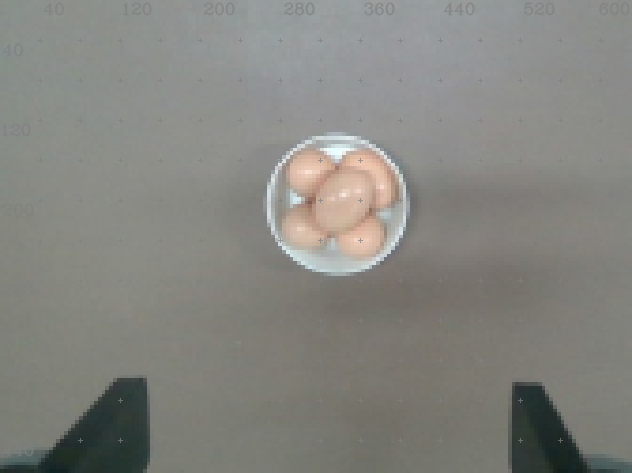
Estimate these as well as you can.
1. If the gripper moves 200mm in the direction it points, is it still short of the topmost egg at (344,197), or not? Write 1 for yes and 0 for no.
1
